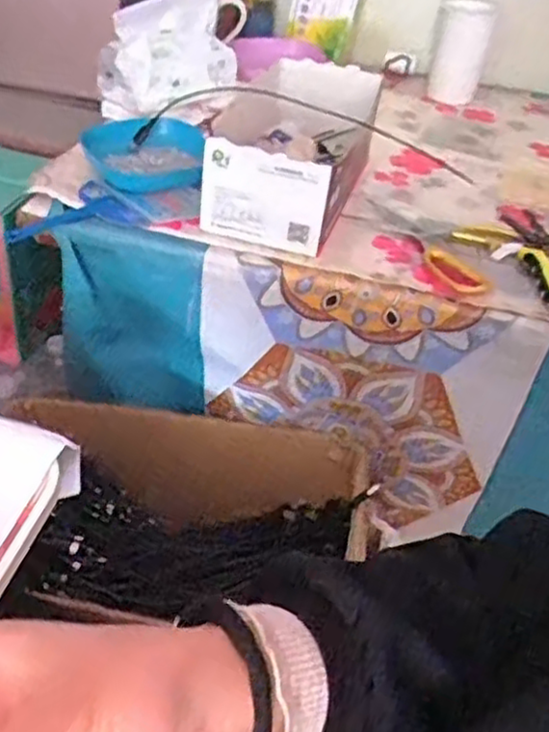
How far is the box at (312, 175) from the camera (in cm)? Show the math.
Edges: (309, 61), (264, 247)
Physical size ~ 20.4 cm
Size in pixels = sqrt((309 - 264)**2 + (247 - 61)**2) = 191 px
Focal length ~ 730 px
Depth = focal length * physical size / size in pixels = 730 * 20.4 / 191 = 78.0 cm
